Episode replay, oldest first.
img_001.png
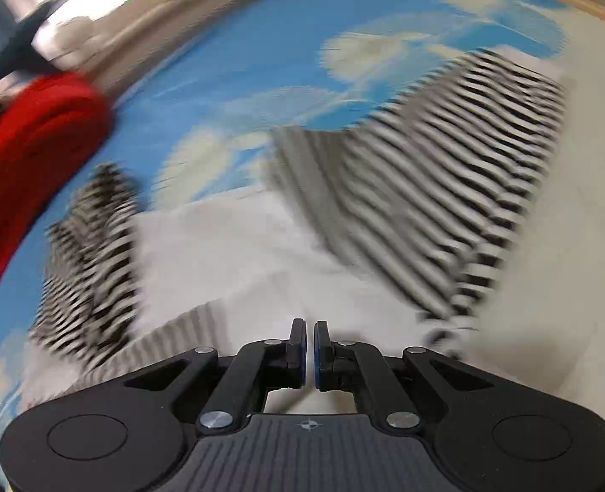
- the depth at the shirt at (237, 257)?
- 26.0cm
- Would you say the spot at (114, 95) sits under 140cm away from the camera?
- Yes
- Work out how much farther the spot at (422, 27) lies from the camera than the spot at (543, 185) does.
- 18.3cm
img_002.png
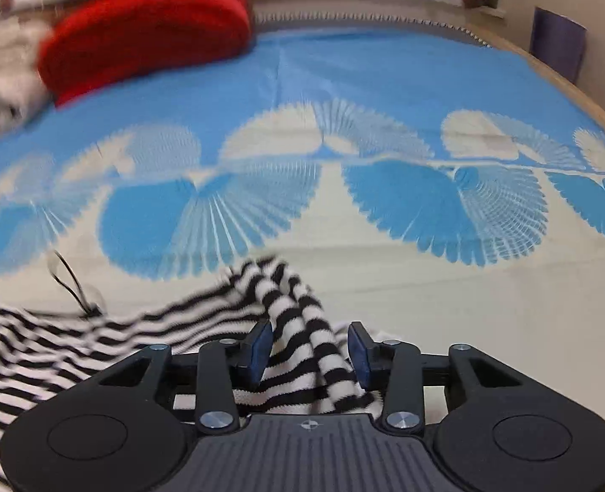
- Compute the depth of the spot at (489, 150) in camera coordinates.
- 36.8cm
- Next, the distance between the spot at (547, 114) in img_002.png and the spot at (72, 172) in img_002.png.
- 87.9cm
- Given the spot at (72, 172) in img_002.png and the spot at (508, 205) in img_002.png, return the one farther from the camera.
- The spot at (72, 172) in img_002.png
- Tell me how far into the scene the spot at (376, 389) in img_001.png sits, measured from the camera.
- 6.7cm
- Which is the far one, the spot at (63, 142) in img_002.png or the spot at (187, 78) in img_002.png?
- The spot at (187, 78) in img_002.png
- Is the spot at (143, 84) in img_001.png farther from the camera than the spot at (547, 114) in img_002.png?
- Yes
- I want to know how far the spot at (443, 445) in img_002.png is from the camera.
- 4.6cm
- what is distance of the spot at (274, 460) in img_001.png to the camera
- 4.5cm
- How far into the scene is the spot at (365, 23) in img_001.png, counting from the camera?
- 44.0cm
